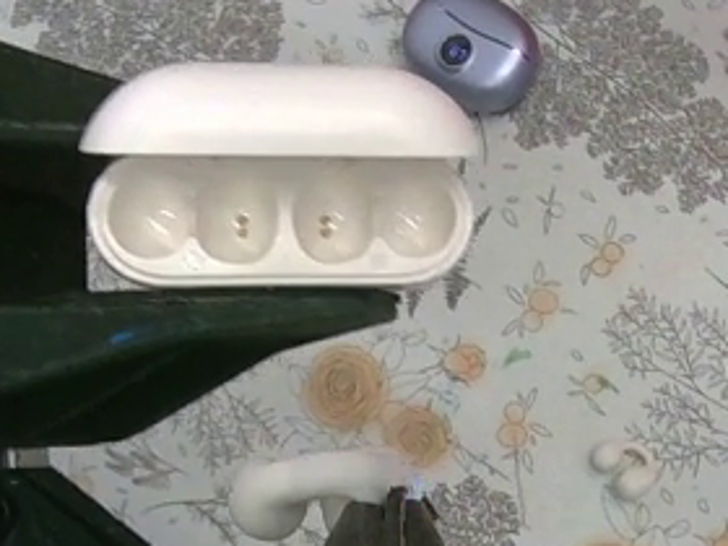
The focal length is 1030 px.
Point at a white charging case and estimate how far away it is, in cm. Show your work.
Position in the image: (258, 175)
Edge pixels: (102, 173), (458, 177)
Apparent size = sqrt((458 - 102)^2 + (177 - 173)^2) = 356 px
Physical size: about 6.2 cm
Distance from the camera = focal length * physical size / apparent size = 1030 * 6.2 / 356 = 17.9 cm
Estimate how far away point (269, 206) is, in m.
0.18
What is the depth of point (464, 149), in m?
0.17
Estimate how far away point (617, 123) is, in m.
0.45
